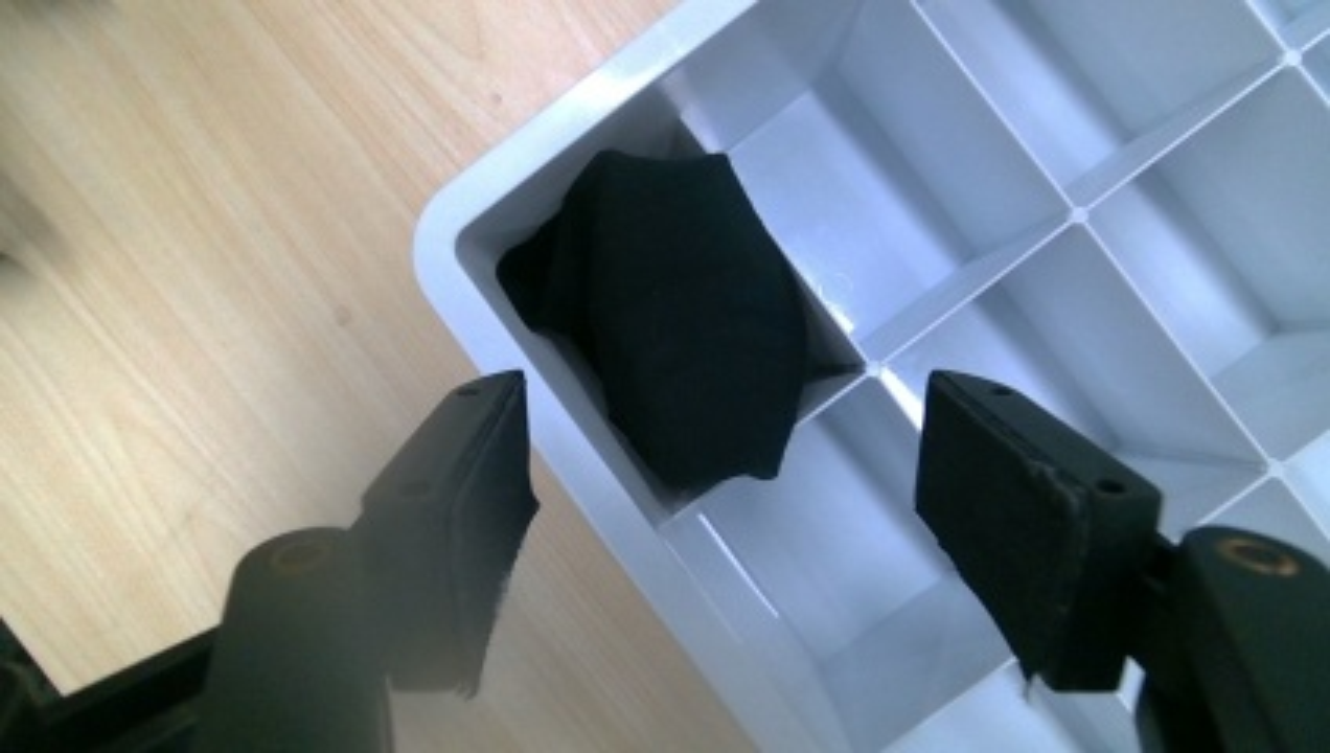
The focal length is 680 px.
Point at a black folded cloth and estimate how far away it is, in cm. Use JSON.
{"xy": [675, 315], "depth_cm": 15.6}
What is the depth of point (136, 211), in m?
0.22
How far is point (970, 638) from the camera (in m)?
0.17
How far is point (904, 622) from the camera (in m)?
0.20
